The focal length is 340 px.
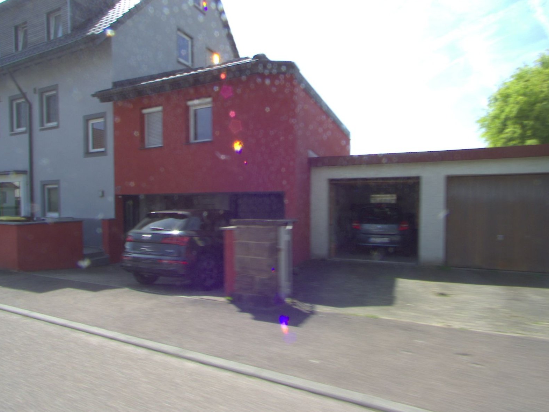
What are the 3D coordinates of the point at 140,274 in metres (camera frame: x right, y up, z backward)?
(-2.91, -1.43, -7.26)

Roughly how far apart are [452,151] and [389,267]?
9.59 ft

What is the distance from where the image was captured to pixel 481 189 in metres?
8.24

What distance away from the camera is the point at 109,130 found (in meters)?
10.9

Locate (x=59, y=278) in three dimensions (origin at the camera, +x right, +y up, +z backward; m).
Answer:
(-4.73, -1.53, -7.26)

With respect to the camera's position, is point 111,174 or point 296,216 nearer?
point 296,216

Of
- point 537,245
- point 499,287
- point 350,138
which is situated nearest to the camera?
point 499,287

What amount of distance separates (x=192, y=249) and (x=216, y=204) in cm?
489

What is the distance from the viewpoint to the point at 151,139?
34.2 feet

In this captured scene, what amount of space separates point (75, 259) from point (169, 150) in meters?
4.03

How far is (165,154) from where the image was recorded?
989 centimetres

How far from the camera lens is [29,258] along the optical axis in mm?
8381

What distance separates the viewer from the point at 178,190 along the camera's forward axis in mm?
9685

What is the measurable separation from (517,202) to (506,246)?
98 centimetres

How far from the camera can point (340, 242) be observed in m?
12.2

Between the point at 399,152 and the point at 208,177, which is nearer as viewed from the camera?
the point at 399,152

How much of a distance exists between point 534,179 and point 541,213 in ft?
2.42

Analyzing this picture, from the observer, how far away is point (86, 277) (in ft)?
25.1

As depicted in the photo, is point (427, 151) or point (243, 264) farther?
point (427, 151)

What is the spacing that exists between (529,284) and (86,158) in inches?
493

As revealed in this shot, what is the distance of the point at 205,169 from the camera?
929 centimetres

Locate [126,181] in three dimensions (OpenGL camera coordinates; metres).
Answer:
(-4.68, 0.73, -10.58)

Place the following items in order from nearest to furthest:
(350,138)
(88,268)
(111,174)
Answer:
1. (88,268)
2. (111,174)
3. (350,138)
